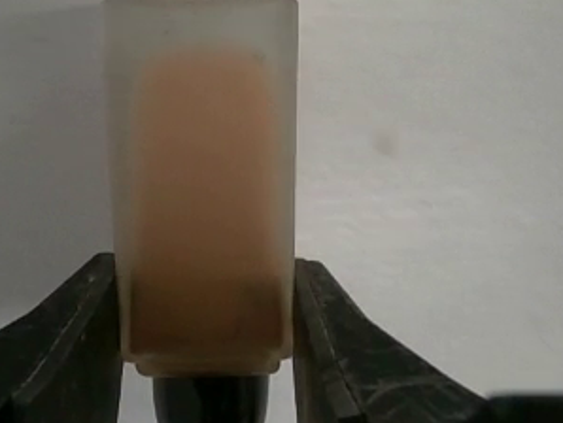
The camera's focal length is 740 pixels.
The camera sees the spot at (444, 133) at a depth of 0.194 metres.
The camera is separated from the spot at (352, 46) by 0.183 metres.
From the camera's viewpoint, the farther of the spot at (21, 382) and the spot at (516, 287) is the spot at (516, 287).
Comparing the spot at (67, 295) with the spot at (375, 114), the object at greater depth is the spot at (375, 114).
The z-distance from the camera to the spot at (533, 225) is 0.207 metres.
Measured in 3D, the distance from the spot at (444, 133) to the spot at (516, 287) is 0.050 metres.
